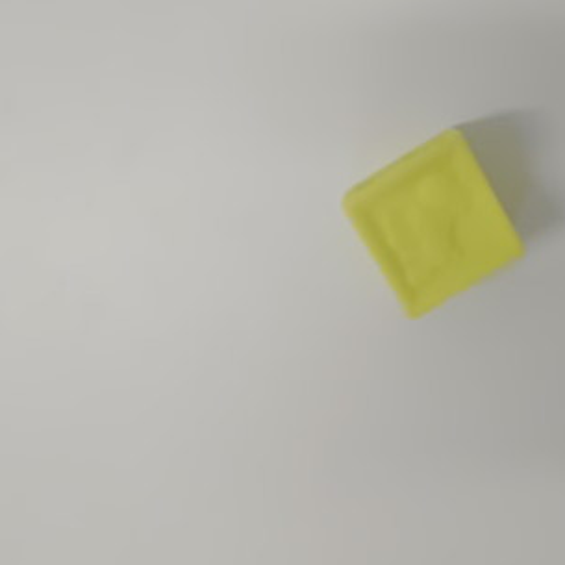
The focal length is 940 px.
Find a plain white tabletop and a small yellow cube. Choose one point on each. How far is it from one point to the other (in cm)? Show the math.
Plain white tabletop: at (82, 291), depth ≈ 42.5 cm
Small yellow cube: at (434, 221), depth ≈ 36.4 cm
Offset across the image ≈ 15.9 cm
Depth offset = 42.5 − 36.4 = 6.1 cm
Straight-line distance = √(offset across the image² + depth offset²) = √(15.9² + 6.1²) = 17.0 cm
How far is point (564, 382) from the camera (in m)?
0.433
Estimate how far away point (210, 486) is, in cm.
44.9
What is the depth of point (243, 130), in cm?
40.5
